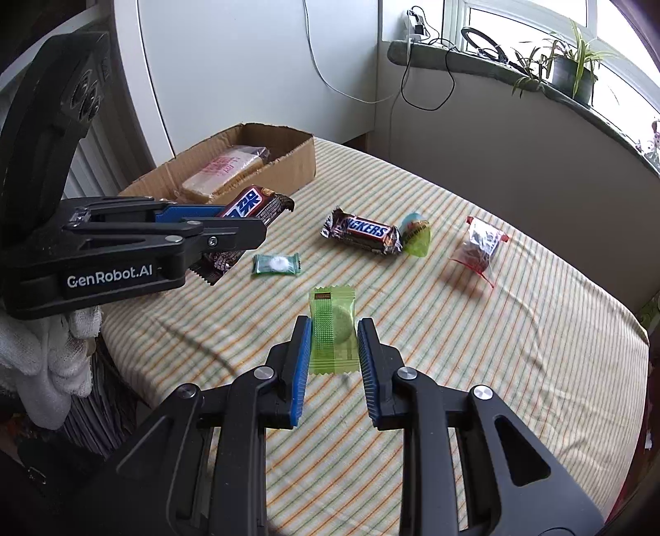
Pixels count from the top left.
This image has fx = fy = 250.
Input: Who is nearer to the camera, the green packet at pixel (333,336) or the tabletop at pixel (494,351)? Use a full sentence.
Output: Of the green packet at pixel (333,336) and the tabletop at pixel (494,351), the one in front from the camera's view is the green packet.
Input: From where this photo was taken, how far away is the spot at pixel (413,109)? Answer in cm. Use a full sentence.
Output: The spot at pixel (413,109) sits 61.3 cm from the camera.
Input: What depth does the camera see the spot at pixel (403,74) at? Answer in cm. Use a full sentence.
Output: The depth of the spot at pixel (403,74) is 55.6 cm.
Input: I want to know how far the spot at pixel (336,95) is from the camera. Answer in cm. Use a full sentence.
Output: The spot at pixel (336,95) lies at roughly 57.0 cm from the camera.
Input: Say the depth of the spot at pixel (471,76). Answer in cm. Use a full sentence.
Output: Relative to the camera, the spot at pixel (471,76) sits at a depth of 44.1 cm.
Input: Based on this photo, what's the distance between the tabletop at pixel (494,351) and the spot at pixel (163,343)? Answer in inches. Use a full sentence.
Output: Measured point to point, the tabletop at pixel (494,351) and the spot at pixel (163,343) are 11.8 in apart.
